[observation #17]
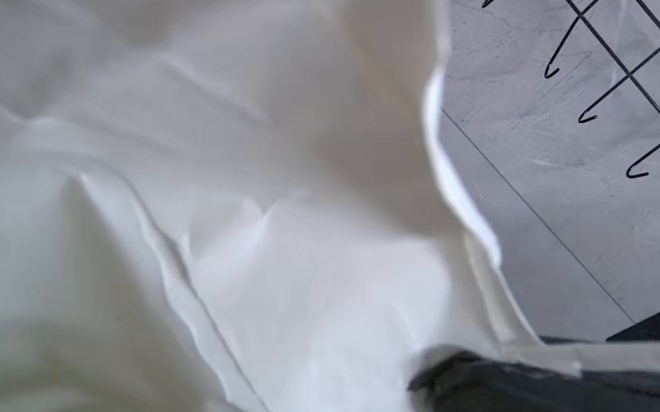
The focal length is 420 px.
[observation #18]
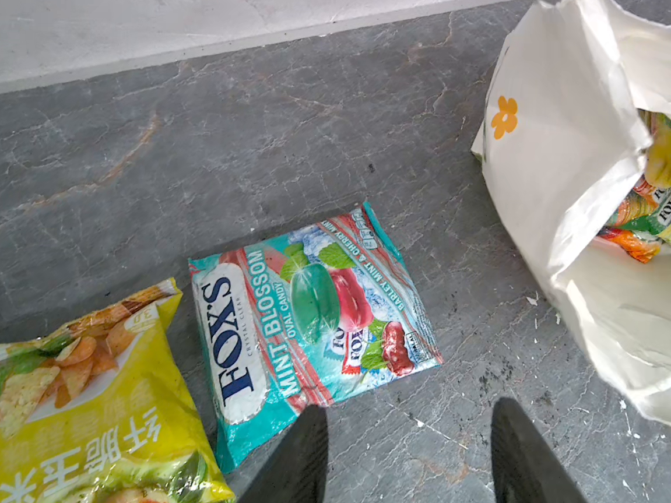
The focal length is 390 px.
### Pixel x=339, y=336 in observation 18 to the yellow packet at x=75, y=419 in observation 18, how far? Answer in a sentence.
The real-world distance between pixel x=339, y=336 in observation 18 and the yellow packet at x=75, y=419 in observation 18 is approximately 0.142 meters.

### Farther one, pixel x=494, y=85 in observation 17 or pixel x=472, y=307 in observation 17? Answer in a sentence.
Checking pixel x=494, y=85 in observation 17 against pixel x=472, y=307 in observation 17, the farther from the camera turns out to be pixel x=494, y=85 in observation 17.

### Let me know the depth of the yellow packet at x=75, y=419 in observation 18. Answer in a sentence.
The camera sees the yellow packet at x=75, y=419 in observation 18 at a depth of 0.248 meters.

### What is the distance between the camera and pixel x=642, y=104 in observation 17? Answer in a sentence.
Relative to the camera, pixel x=642, y=104 in observation 17 sits at a depth of 0.481 meters.

